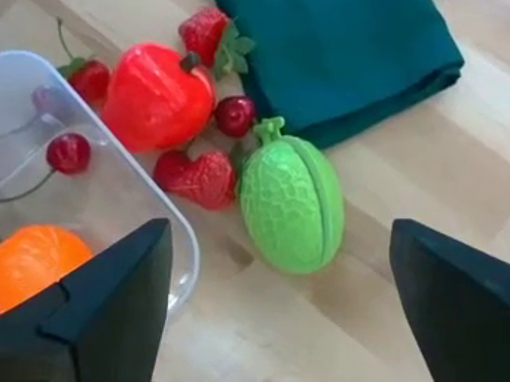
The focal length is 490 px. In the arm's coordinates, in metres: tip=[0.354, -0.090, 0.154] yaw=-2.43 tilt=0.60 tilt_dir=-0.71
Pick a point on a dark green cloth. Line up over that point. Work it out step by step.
Dark green cloth: at (314, 5)
Where the gripper would land: (298, 257)
Error right in the picture ≈ 0.012 m
Error up in the picture ≈ 0.149 m
Picture right, in the arm's axes = (cos(yaw), sin(yaw)) = (cos(-2.43), sin(-2.43)) = (-0.757, -0.653)
Picture up, in the arm's axes = (-sin(yaw), cos(yaw)) = (0.653, -0.757)
Move = error right * picture right + error up * picture up = 0.012 * (-0.757, -0.653) + 0.149 * (0.653, -0.757) = (0.088, -0.121) m
Target = tip + move = (0.354, -0.090) + (0.088, -0.121) = (0.442, -0.211) m
Distance to move = sqrt(0.088^2 + (-0.121)^2) = 0.150 m
Already lined up (within 0.02 m)? 0.150 >= 0.02, so no
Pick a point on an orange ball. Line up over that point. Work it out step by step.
Orange ball: at (31, 262)
Where the gripper would land: (298, 257)
Error right in the picture ≈ -0.125 m
Error up in the picture ≈ -0.004 m
Picture right, in the arm's axes = (cos(yaw), sin(yaw)) = (cos(-2.43), sin(-2.43)) = (-0.757, -0.653)
Picture up, in the arm's axes = (-sin(yaw), cos(yaw)) = (0.653, -0.757)
Move = error right * picture right + error up * picture up = -0.125 * (-0.757, -0.653) + (-0.004) * (0.653, -0.757) = (0.092, 0.085) m
Target = tip + move = (0.354, -0.090) + (0.092, 0.085) = (0.446, -0.005) m
Distance to move = sqrt(0.092^2 + 0.085^2) = 0.125 m
Already lined up (within 0.02 m)? 0.125 >= 0.02, so no
